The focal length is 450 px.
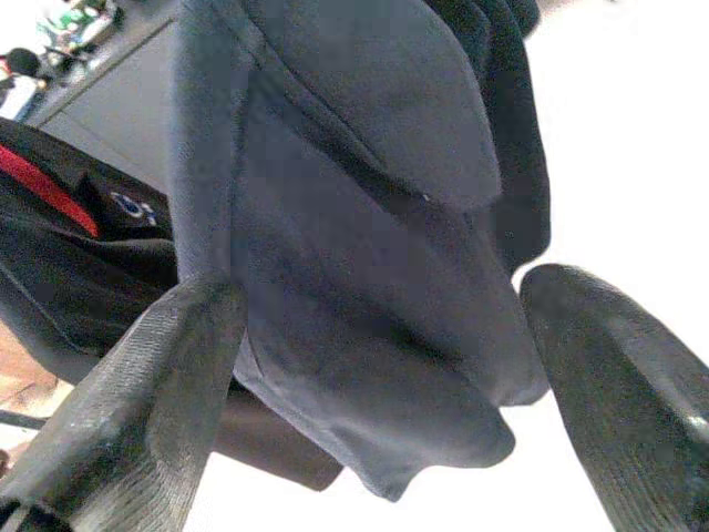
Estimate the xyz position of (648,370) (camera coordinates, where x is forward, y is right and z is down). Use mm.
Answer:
(62, 41, 15)

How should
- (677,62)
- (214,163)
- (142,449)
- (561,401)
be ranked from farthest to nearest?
1. (677,62)
2. (214,163)
3. (561,401)
4. (142,449)

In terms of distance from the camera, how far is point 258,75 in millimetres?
115

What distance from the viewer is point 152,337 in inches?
2.70

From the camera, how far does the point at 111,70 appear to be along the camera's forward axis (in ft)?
2.912

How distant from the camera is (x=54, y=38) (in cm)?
100.9

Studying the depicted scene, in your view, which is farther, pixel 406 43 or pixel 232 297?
pixel 406 43

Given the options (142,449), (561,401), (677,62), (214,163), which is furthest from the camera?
(677,62)

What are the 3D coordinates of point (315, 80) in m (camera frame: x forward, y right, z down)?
(0.124, -0.012, -0.051)

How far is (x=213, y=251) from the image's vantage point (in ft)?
0.377

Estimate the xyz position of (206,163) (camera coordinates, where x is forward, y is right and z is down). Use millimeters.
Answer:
(109, -37, -25)

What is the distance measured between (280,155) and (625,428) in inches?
4.01

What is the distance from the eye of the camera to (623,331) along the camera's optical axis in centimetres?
6.9

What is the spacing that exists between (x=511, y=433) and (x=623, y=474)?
0.734 feet

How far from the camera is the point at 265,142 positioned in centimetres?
12.1

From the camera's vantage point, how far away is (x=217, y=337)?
83 millimetres

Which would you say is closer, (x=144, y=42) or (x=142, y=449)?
(x=142, y=449)

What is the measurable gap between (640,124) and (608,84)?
12.5 cm

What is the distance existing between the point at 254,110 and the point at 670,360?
104 mm

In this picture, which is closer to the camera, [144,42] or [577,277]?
[577,277]

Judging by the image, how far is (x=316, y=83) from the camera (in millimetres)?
124

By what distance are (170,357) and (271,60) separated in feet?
0.273

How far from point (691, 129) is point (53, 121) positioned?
124.8cm
